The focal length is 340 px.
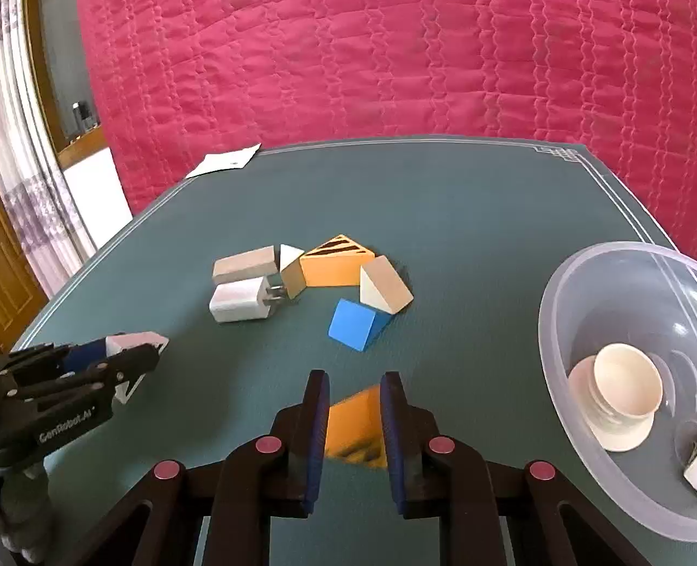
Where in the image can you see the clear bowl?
(639, 512)

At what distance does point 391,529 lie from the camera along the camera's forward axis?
117 millimetres

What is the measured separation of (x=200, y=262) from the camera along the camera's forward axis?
327 millimetres

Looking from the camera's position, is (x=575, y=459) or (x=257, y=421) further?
(x=257, y=421)

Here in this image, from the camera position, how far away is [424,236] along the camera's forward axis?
11.54 inches

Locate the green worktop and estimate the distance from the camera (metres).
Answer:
(460,230), 0.293 metres

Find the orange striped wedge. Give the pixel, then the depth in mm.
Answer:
[354, 428], 128 mm

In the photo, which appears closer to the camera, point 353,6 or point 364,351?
point 364,351

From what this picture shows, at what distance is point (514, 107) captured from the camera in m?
0.48

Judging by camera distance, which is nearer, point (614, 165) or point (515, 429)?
point (515, 429)

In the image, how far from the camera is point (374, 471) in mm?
141

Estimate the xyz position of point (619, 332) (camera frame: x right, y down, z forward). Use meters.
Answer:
(0.181, 0.031, 0.168)

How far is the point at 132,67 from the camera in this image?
580mm

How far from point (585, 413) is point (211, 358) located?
0.757 ft

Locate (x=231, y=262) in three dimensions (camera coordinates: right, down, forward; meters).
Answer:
(-0.102, -0.019, 0.280)

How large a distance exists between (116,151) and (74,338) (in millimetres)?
779

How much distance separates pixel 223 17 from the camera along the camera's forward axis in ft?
1.58

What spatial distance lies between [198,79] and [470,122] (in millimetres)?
565

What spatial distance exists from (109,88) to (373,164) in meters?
0.80

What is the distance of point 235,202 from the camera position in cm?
43.5
